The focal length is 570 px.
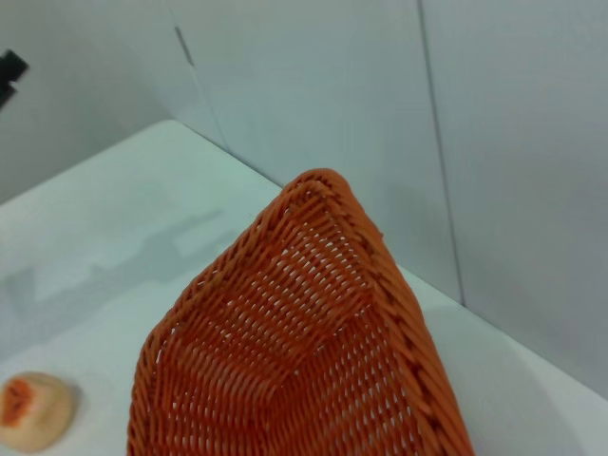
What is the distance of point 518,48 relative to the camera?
0.28m

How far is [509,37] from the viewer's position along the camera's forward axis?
280 mm

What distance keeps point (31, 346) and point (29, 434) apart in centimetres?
14.2

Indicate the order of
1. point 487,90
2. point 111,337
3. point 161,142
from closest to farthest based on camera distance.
point 487,90
point 111,337
point 161,142

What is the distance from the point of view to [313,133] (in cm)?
51.5

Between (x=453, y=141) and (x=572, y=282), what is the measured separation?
0.11 metres

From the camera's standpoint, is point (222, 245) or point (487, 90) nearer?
point (487, 90)

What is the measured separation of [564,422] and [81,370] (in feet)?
1.32

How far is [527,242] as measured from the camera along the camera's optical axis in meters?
0.36

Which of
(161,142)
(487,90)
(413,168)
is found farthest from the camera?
(161,142)

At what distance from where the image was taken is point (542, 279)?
1.196 ft

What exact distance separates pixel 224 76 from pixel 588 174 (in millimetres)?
419

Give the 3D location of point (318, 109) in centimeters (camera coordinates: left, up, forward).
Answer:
(-0.7, 10.0, 48.1)

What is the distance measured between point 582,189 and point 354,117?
7.46 inches

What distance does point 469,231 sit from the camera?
400 millimetres

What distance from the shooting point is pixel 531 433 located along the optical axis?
380 mm

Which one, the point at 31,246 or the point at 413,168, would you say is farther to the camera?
the point at 31,246

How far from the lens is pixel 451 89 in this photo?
1.096 ft

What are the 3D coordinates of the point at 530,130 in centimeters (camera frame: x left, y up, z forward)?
(-11.5, 5.2, 30.2)

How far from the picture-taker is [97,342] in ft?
1.80

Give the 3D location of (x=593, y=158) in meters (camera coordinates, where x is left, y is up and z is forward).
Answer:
(-0.136, 0.034, 0.280)

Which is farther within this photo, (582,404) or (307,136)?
(307,136)

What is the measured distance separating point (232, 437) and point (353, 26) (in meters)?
0.30
